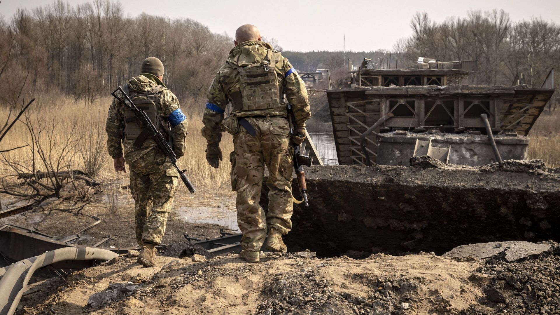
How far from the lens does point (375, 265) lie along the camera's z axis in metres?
3.15

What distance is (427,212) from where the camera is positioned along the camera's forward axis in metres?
4.48

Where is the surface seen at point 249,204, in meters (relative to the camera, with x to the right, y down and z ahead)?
(-0.23, 0.35, 3.54)

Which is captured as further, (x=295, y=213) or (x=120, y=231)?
(x=120, y=231)

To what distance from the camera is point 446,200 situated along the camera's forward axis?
4.27 m

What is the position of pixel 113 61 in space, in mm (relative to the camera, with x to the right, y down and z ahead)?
(-6995, -4027, 20109)

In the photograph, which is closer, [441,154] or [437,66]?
[441,154]

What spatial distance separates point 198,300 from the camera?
9.53ft

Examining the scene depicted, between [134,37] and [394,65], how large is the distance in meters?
45.2

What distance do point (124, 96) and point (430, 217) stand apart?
9.76 ft

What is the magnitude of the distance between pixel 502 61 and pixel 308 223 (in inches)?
1230

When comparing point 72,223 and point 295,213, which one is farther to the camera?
point 72,223

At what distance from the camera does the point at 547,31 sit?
29.3 metres

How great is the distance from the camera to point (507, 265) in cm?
291

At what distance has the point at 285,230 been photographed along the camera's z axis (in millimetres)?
3736

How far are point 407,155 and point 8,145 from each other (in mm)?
7972

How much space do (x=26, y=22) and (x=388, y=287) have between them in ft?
59.6

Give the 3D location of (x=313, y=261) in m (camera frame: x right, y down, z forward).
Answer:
(0.23, 0.74, 3.38)

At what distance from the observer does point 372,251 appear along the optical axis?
16.3 ft

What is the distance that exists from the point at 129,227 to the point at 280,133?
3.96 meters

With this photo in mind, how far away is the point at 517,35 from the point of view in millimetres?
32000

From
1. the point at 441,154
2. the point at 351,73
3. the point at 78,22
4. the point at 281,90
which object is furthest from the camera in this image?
the point at 78,22

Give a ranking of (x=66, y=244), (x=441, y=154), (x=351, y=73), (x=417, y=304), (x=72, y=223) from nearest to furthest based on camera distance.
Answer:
(x=417, y=304) → (x=66, y=244) → (x=441, y=154) → (x=72, y=223) → (x=351, y=73)
